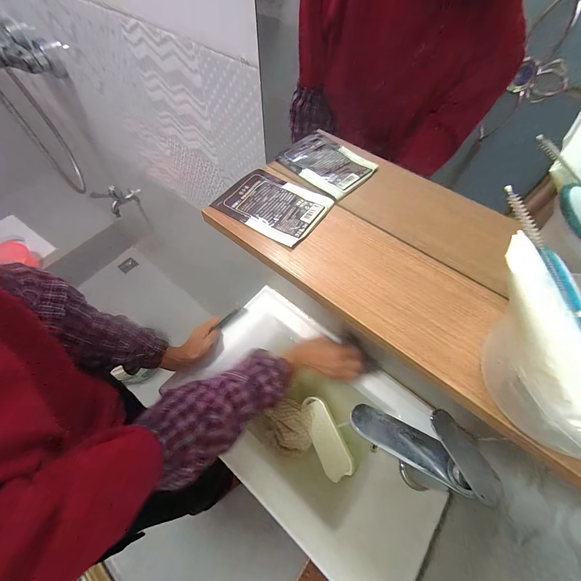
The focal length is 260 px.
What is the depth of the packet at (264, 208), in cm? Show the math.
Opposite edges: (210, 205), (334, 202)
Actual span across the line of sight ≈ 13.4 cm
Span in pixels = √((334 - 210)² + (205 - 202)²) = 124 px
Distance = focal length · actual span / span in pixels = 260 · 13.4 / 124 = 28.1 cm
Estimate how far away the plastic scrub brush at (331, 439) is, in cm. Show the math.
Opposite edges: (308, 397), (344, 477)
Actual span across the line of sight ≈ 17.0 cm
Span in pixels = √((344 - 308)² + (477 - 397)²) = 88 px
Distance = focal length · actual span / span in pixels = 260 · 17.0 / 88 = 50.2 cm
